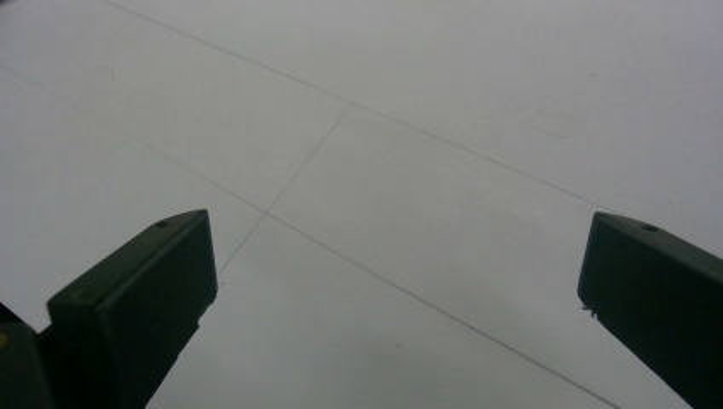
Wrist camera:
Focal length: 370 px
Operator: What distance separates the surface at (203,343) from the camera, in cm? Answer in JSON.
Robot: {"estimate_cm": 17.6}
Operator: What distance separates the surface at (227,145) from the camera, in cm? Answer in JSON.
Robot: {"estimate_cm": 23.1}
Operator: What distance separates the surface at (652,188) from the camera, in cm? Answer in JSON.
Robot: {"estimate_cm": 20.2}
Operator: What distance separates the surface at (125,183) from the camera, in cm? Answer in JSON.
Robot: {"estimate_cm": 22.2}
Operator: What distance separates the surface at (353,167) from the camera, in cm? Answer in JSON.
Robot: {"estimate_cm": 21.8}
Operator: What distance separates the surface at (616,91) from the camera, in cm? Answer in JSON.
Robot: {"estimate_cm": 23.5}
